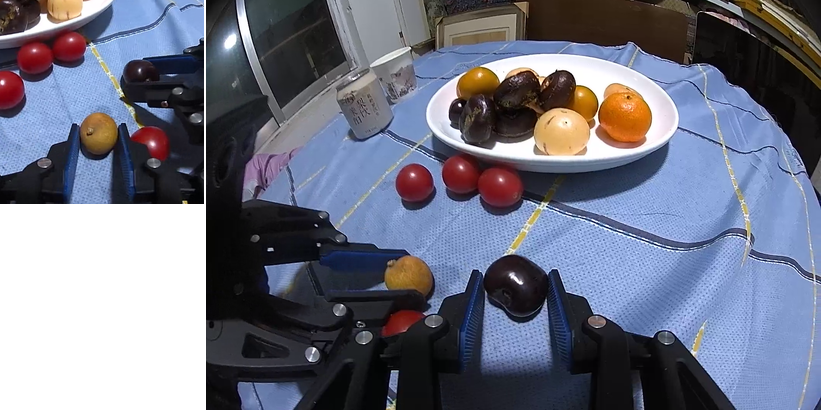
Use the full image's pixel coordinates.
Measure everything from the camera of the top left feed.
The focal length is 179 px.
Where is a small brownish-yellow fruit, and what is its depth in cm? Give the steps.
Pixel: (98, 133)
Opposite edges: (98, 112), (98, 156)
Span in the image = 156 - 112 = 44 px
Actual span ≈ 2.9 cm
Depth = focal length × actual span / span in the image = 179 × 2.9 / 44 = 11.8 cm
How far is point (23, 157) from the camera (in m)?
0.114
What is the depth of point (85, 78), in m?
0.161
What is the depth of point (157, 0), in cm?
24.7
